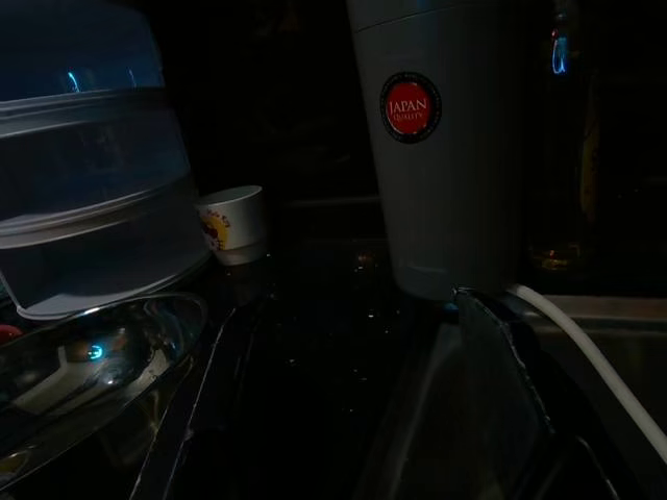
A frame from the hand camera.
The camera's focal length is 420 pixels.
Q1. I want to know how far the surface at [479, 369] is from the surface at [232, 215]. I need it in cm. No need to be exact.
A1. 43 centimeters

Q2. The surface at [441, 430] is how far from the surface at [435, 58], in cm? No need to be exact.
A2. 25 centimeters

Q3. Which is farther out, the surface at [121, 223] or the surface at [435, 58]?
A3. the surface at [121, 223]

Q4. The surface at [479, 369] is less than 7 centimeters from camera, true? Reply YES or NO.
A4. NO

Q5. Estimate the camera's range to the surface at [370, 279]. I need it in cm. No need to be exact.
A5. 42 centimeters

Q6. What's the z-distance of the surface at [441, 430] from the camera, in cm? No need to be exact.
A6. 28 centimeters

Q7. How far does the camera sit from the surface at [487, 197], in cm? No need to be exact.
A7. 31 centimeters

